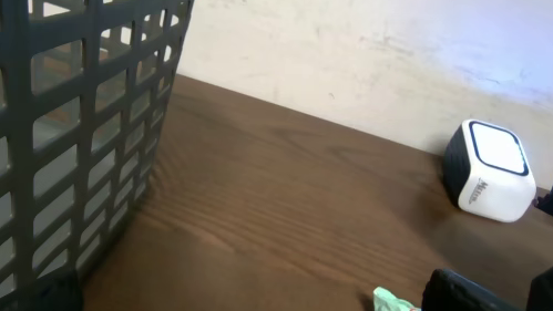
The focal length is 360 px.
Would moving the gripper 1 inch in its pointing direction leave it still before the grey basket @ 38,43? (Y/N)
Y

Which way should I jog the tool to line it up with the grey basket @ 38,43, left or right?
I'd say left.

